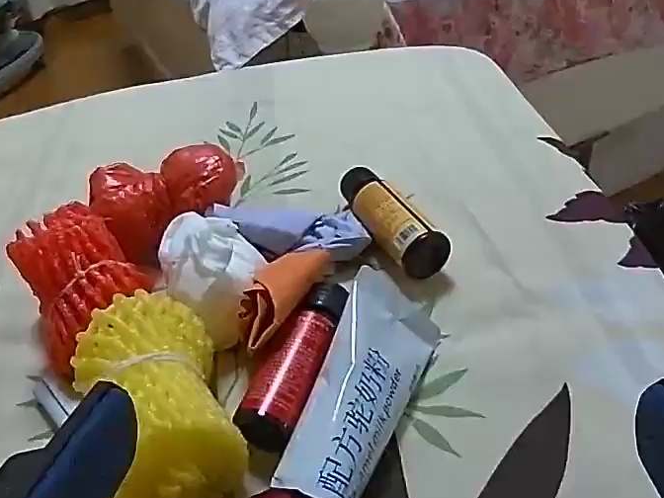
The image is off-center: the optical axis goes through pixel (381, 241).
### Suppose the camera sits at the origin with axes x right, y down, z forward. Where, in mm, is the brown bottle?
(4, 2, 265)

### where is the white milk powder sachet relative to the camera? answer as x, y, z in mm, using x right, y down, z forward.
(-8, 59, 190)

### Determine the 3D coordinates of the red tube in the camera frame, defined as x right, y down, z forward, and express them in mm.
(-34, 53, 204)

